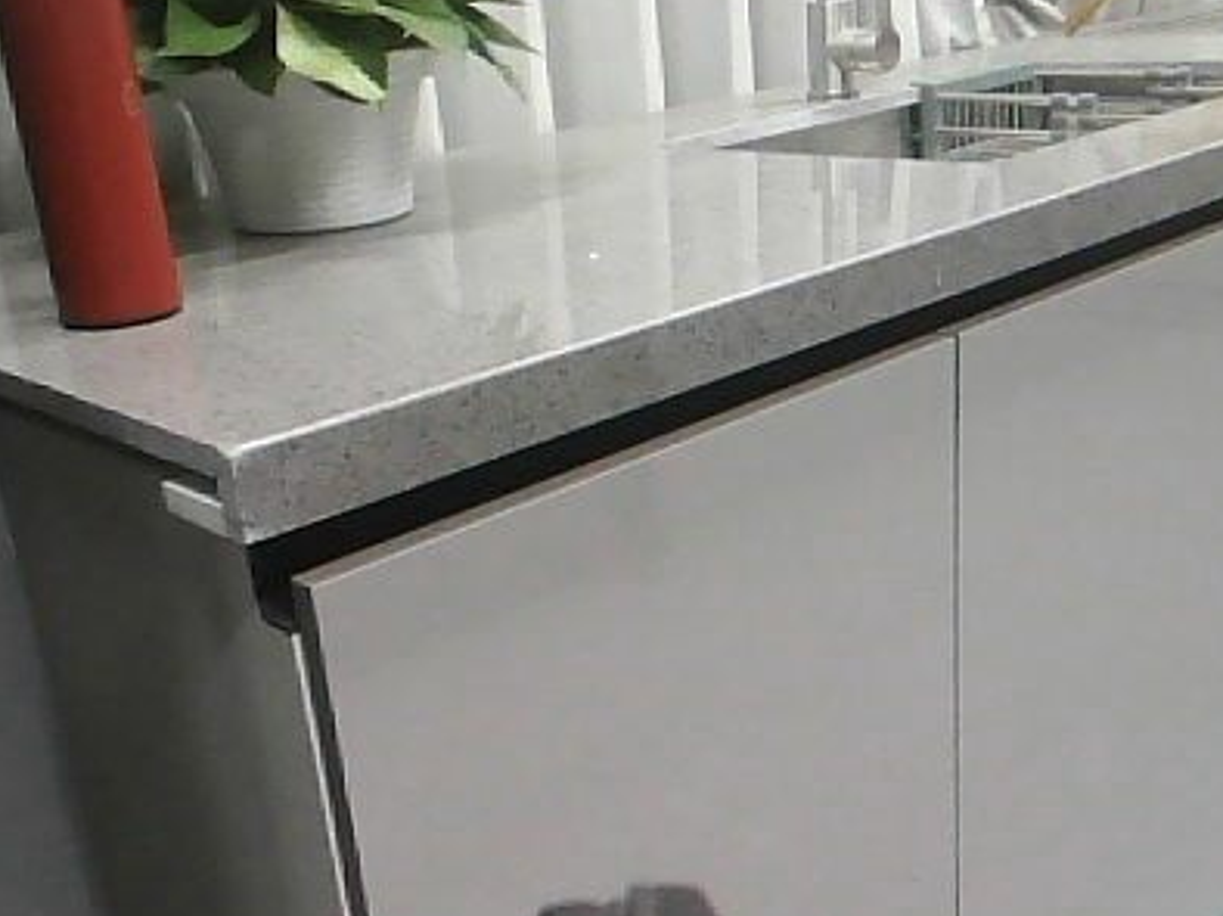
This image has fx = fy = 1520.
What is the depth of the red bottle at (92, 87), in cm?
77.2
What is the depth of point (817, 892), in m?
1.013
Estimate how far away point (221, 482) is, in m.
0.636
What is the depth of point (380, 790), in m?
0.738
